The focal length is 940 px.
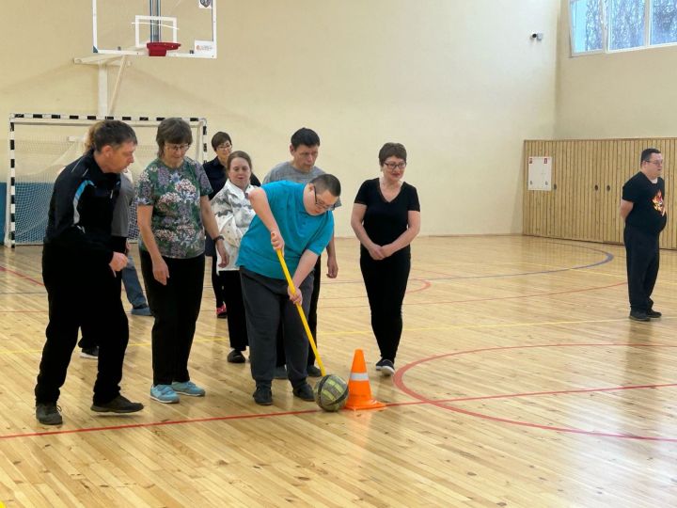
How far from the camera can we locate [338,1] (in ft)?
58.6

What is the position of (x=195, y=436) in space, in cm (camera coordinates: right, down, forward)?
(-72, 92, 474)

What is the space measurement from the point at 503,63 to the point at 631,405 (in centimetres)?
1513

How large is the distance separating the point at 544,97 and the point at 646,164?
11770 millimetres

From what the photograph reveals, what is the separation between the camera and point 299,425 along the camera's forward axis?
16.3 feet

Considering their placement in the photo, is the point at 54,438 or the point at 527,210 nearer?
the point at 54,438

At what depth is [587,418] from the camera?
5.16 meters

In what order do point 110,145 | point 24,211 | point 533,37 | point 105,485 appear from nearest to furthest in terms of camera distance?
point 105,485 < point 110,145 < point 24,211 < point 533,37

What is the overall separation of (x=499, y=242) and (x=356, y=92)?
13.2 ft

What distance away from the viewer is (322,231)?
533cm

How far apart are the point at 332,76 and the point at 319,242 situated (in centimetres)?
1311

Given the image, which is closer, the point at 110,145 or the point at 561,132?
the point at 110,145

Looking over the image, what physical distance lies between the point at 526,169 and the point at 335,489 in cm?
1683

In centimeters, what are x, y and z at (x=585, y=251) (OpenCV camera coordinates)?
(424, -4, 1612)

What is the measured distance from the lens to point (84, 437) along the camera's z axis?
4656mm

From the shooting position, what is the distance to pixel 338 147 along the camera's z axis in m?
18.3

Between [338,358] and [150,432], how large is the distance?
86.6 inches

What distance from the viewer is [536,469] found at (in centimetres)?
422

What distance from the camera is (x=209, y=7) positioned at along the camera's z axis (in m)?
16.0

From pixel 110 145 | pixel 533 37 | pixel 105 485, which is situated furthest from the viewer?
pixel 533 37

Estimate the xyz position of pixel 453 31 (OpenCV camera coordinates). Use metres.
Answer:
(2.34, -4.52, 19.09)

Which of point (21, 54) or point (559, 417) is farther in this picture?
point (21, 54)

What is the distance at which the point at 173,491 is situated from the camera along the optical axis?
3883mm
